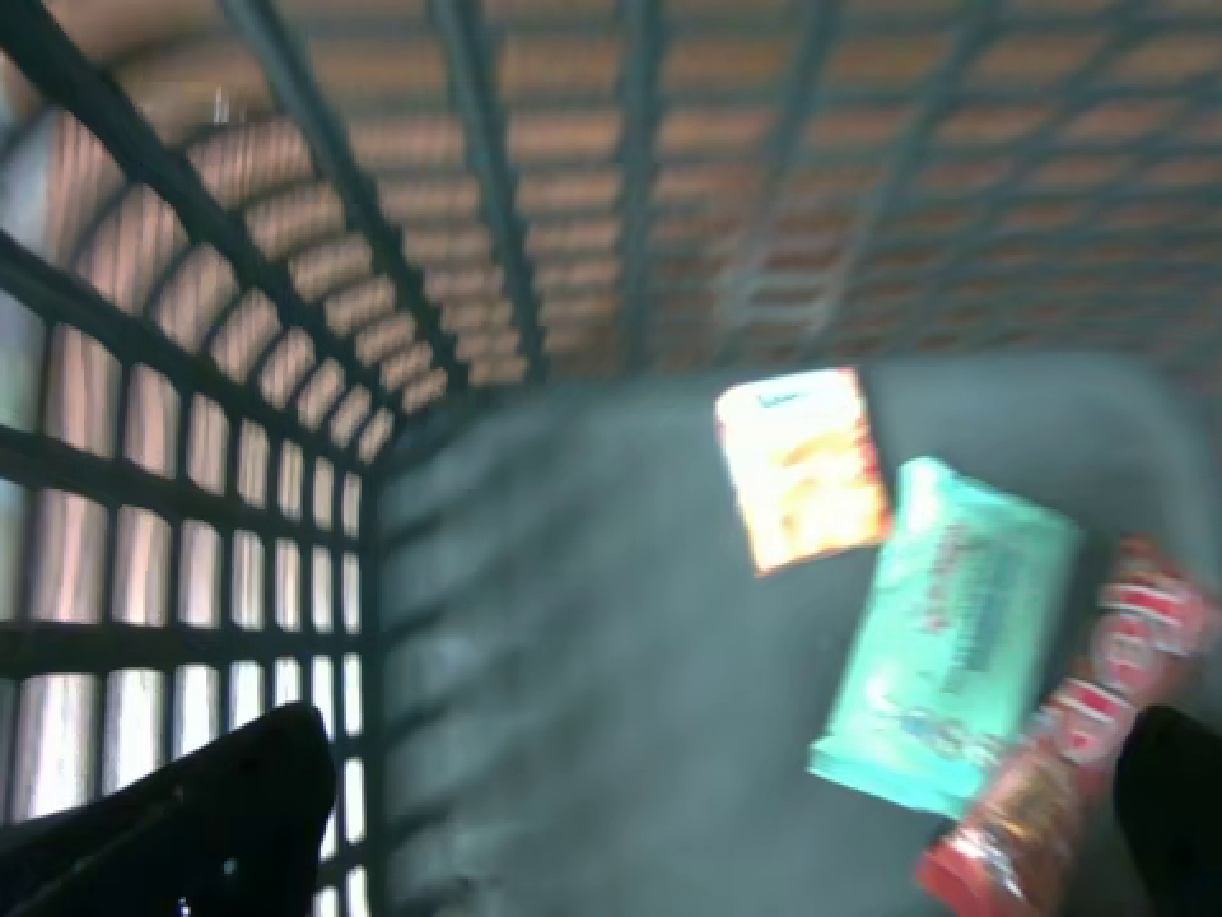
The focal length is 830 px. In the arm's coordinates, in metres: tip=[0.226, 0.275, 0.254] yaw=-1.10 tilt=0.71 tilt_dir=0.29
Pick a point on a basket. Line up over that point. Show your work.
Basket: at (558, 701)
Where the gripper would land: (623, 687)
Gap right in the image ≈ -0.025 m
Gap up in the image ≈ -0.005 m
Image right, in the arm's axes = (cos(yaw), sin(yaw)) = (cos(-1.10), sin(-1.10)) = (0.454, -0.891)
Image up, in the arm's axes = (-sin(yaw), cos(yaw)) = (0.891, 0.454)
Move = gap right × image right + gap up × image up = -0.025 × (0.454, -0.891) + (-0.005) × (0.891, 0.454) = (-0.016, 0.020) m
Target = tip + move = (0.226, 0.275) + (-0.016, 0.020) = (0.210, 0.295) m
Length of the move = √((-0.016)² + 0.020²) = 0.026 m
Lined up before the move (within 0.02 m)? 0.026 ≥ 0.02, so no
